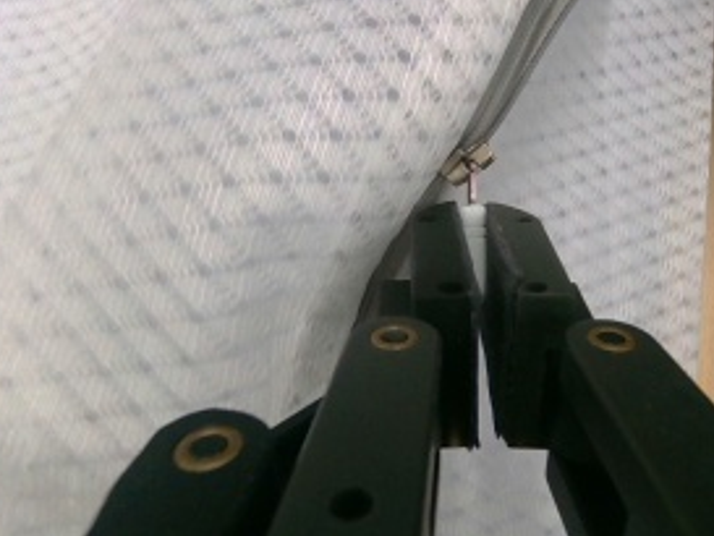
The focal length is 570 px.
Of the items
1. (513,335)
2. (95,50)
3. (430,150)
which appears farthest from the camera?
(95,50)

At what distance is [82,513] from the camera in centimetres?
13.6

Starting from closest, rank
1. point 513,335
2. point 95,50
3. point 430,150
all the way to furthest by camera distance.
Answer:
point 513,335 → point 430,150 → point 95,50

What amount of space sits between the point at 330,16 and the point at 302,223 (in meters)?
0.05

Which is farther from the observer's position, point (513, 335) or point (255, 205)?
point (255, 205)

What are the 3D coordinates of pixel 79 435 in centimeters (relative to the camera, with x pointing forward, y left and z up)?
(14.0, 6.3, -3.9)

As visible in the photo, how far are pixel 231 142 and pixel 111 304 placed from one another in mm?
49

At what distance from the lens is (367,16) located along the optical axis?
5.41 inches

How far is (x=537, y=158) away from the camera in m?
0.17

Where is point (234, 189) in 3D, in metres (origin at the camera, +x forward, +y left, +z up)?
(0.144, 0.029, 0.019)

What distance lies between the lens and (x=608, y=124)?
0.557 ft

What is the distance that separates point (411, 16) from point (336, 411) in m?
0.10

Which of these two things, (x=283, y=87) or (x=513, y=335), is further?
(x=283, y=87)

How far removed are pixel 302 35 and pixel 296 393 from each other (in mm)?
89

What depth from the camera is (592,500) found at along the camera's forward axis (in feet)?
0.23

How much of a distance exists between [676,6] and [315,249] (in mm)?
153

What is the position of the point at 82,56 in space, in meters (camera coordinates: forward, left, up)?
(0.179, 0.080, 0.063)

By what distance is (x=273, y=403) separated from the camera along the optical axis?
0.14 metres

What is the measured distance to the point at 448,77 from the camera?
0.431ft

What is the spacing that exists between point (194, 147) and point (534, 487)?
12.0 centimetres

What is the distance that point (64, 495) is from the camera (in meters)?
0.14

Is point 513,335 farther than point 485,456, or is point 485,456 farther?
point 485,456

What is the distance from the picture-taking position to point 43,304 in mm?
149
